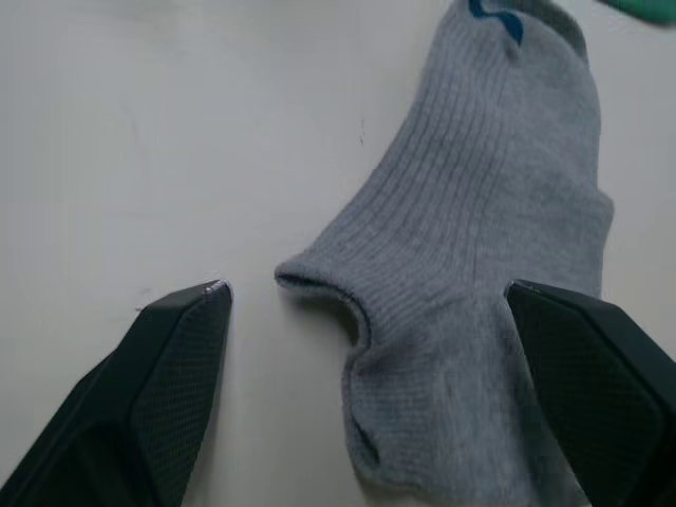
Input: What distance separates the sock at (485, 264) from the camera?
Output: Roughly 11.7 cm
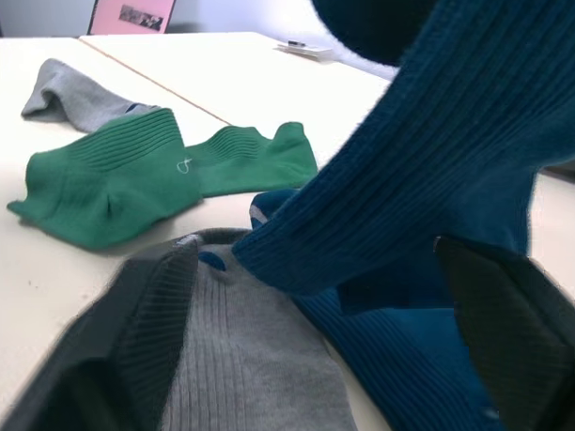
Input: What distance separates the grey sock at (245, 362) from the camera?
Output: Roughly 14.9 cm
